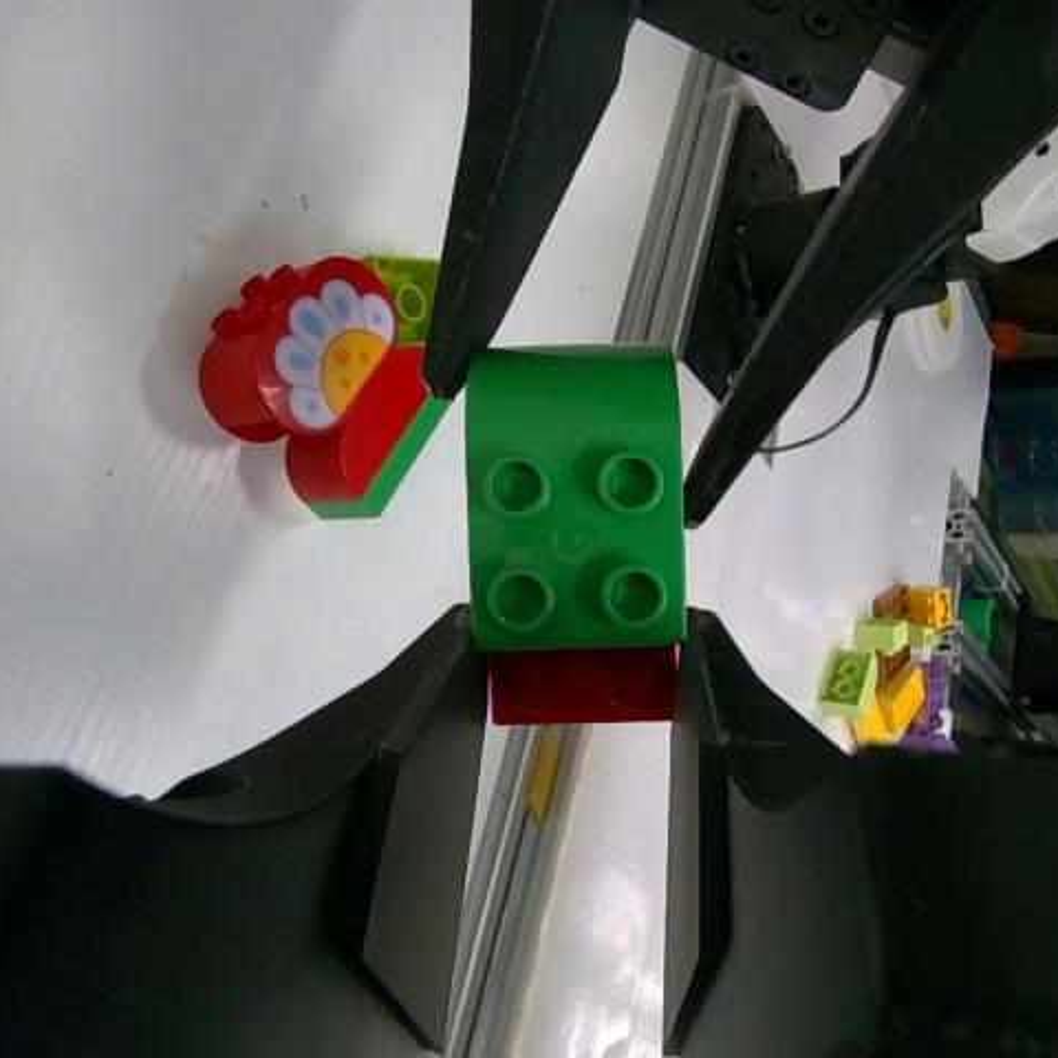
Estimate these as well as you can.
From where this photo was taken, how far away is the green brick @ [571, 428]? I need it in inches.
Close to 5 in.
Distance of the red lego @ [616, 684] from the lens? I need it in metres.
0.14 m or so.
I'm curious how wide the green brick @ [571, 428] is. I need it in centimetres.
The green brick @ [571, 428]: about 3 cm.
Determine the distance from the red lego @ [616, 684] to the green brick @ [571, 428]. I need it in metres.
Around 0.04 m, point to point.
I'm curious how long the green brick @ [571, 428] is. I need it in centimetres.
Roughly 5 cm.
